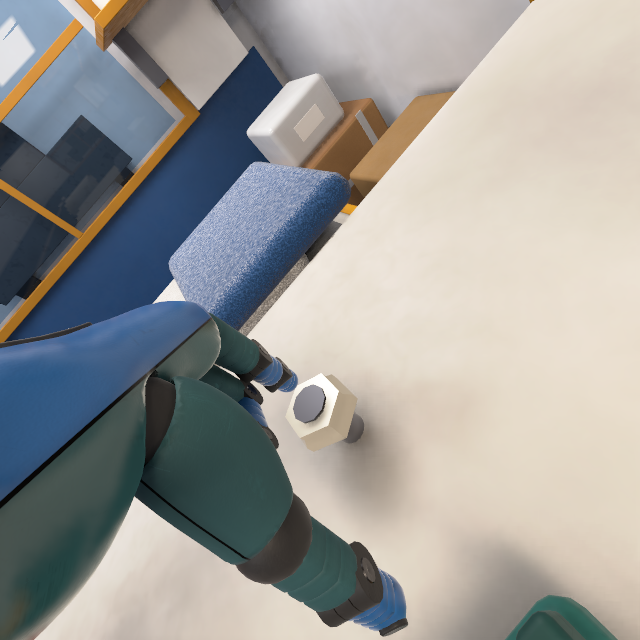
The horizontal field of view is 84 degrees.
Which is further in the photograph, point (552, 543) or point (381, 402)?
point (381, 402)

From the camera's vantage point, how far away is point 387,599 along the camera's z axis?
11.0 centimetres

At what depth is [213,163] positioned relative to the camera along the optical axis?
217.1cm

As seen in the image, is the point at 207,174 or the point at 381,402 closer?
the point at 381,402

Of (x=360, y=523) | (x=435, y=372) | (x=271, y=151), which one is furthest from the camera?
(x=271, y=151)

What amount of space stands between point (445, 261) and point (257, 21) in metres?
2.391

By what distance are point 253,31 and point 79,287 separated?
1.839m

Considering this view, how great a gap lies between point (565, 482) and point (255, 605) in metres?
0.222

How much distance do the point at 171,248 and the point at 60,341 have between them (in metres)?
2.403

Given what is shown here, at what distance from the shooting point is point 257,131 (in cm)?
174.5

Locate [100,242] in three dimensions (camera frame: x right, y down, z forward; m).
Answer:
(-1.282, -0.453, 2.051)

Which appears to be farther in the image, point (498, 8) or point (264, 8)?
point (264, 8)

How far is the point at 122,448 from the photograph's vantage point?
0.063 m

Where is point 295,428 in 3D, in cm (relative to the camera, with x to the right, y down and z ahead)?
(-1.7, 7.6, 24.5)

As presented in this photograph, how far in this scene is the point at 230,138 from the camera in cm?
216.0

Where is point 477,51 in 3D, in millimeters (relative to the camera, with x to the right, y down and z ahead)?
(546, -931, 1218)

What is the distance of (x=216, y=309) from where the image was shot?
823 millimetres

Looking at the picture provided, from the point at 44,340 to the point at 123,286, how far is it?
2.444m

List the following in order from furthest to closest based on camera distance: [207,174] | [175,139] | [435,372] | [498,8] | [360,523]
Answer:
1. [207,174]
2. [175,139]
3. [498,8]
4. [435,372]
5. [360,523]

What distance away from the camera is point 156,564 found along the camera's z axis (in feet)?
1.090

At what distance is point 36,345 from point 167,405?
27mm

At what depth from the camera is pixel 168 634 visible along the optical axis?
0.930ft

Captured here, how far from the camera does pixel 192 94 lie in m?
1.933
